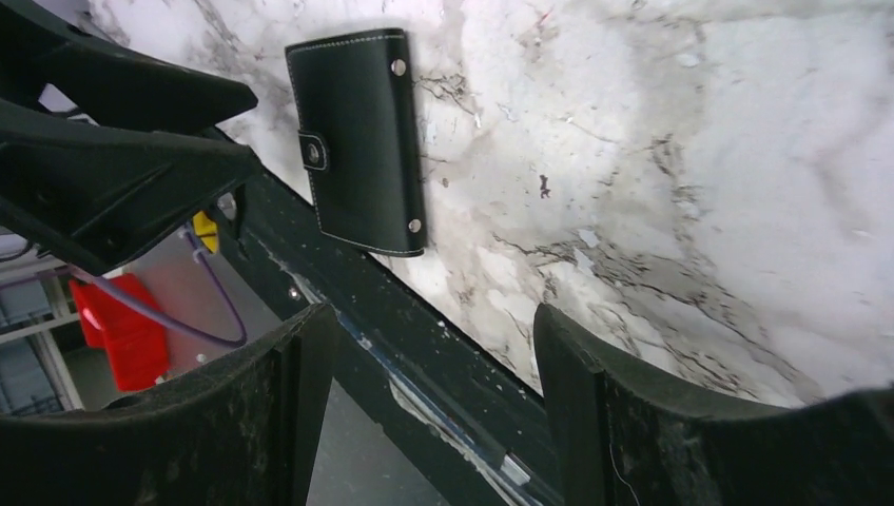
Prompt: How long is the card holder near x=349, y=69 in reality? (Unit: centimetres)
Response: about 10.4 centimetres

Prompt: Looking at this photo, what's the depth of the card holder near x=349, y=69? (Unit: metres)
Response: about 0.208 metres

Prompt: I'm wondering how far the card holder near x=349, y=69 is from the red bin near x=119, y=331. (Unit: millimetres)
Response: about 644 millimetres

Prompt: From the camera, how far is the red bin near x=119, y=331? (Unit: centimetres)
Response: about 64.9 centimetres

